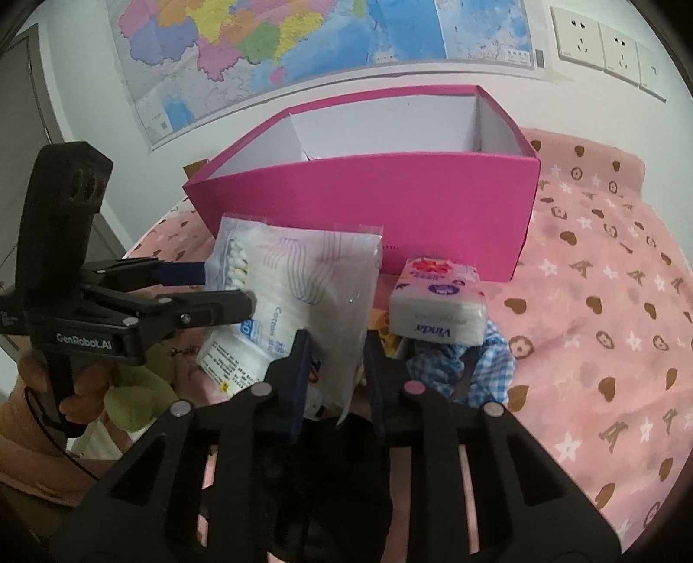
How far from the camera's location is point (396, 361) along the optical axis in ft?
0.31

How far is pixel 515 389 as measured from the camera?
0.398 ft

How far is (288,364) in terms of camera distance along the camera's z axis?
0.09 metres

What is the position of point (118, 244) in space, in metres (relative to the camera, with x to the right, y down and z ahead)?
(-1.183, -0.145, 1.089)

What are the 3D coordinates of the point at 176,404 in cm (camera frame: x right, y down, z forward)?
(-4.9, 4.0, 6.3)

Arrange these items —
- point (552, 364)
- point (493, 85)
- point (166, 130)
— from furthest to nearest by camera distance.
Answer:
point (166, 130), point (493, 85), point (552, 364)

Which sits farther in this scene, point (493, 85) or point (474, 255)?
point (493, 85)

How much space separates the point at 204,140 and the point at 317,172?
0.52m

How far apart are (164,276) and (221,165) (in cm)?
15.1

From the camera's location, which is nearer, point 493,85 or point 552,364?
point 552,364

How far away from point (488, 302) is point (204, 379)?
22.6 cm

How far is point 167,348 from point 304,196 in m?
0.17

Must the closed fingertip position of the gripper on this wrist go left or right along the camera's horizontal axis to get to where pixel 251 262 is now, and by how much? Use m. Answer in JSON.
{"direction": "left", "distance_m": 0.053}

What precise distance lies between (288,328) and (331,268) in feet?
0.13

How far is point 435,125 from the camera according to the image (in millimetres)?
312

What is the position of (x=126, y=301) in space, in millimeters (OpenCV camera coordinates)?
(-97, 14, 95)

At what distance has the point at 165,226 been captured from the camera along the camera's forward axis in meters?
0.43

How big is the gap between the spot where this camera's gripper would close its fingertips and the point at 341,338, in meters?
0.01

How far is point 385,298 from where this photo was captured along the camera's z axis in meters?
0.20

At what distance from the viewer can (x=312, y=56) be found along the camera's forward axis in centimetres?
31.7

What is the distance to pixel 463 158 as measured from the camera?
0.412 ft

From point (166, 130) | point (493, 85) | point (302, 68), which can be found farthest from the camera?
point (166, 130)

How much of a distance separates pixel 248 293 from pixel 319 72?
37.7 cm

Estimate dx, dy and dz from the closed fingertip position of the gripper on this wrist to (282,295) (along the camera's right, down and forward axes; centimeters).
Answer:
(-3.0, -2.4, 1.2)

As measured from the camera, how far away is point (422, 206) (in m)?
0.16

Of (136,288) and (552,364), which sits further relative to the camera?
(136,288)

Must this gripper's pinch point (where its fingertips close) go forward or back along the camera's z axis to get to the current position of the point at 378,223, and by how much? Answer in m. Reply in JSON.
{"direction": "forward", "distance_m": 0.053}
